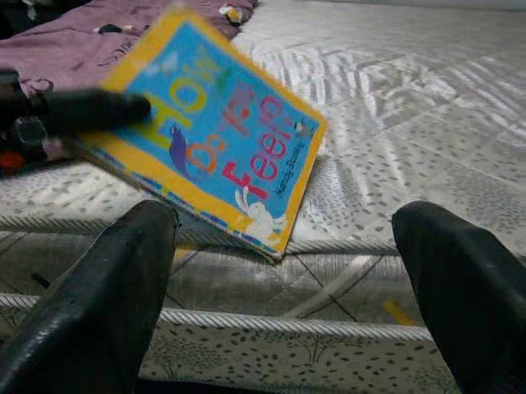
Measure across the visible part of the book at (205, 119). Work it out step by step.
Physical size ≈ 19.1 cm
Opposite edges: (112, 70), (308, 175)
Apparent size = √((308 - 112)² + (175 - 70)²) = 222 px
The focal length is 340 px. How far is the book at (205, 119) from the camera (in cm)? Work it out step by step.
Depth = focal length · physical size / apparent size = 340 · 19.1 / 222 = 29.3 cm
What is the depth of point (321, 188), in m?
0.338
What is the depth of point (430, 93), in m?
0.552
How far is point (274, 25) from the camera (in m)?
0.932
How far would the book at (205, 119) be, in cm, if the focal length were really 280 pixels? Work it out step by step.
Depth = focal length · physical size / apparent size = 280 · 19.1 / 222 = 24.1 cm
